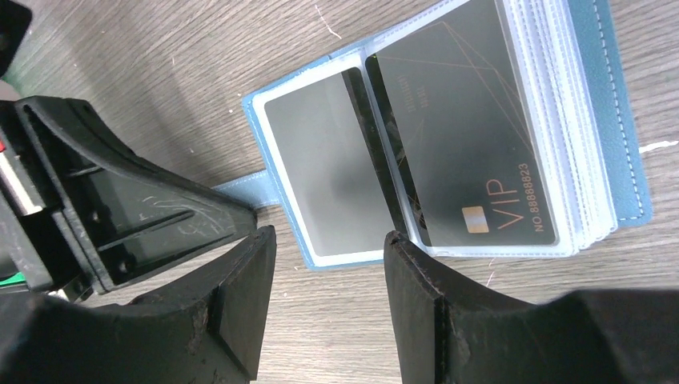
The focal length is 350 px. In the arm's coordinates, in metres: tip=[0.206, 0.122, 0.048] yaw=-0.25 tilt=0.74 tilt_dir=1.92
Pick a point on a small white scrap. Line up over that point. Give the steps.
Small white scrap: at (660, 144)
Going straight down, the gripper lands at: (353, 219)
Error right in the image ≈ 0.114 m
Error up in the image ≈ 0.043 m
Image right, in the arm's axes = (cos(yaw), sin(yaw)) = (cos(-0.25), sin(-0.25)) = (0.969, -0.247)
Image up, in the arm's axes = (-sin(yaw), cos(yaw)) = (0.247, 0.969)
Move = error right · image right + error up · image up = 0.114 · (0.969, -0.247) + 0.043 · (0.247, 0.969) = (0.121, 0.014) m
New position = tip + move = (0.206, 0.122) + (0.121, 0.014) = (0.327, 0.136) m
Length of the move = √(0.121² + 0.014²) = 0.122 m
Lined up before moving (within 0.02 m)? 0.122 ≥ 0.02, so no
